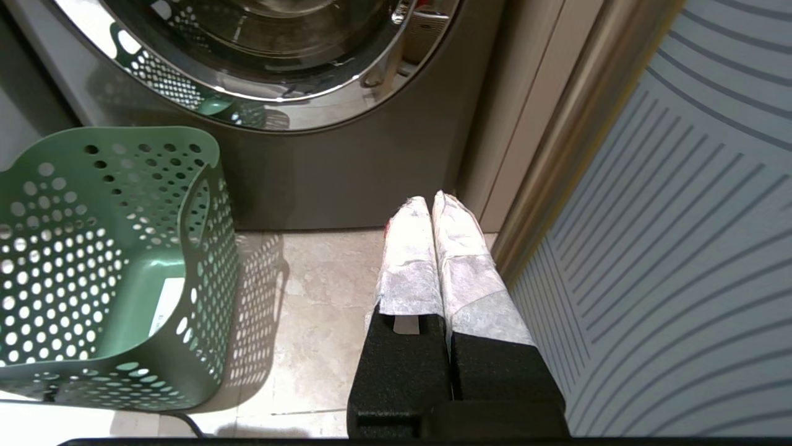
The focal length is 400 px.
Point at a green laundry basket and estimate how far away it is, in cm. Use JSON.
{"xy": [119, 248], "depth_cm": 76.6}
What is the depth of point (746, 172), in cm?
19.5
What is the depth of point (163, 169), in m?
0.685
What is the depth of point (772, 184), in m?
0.183
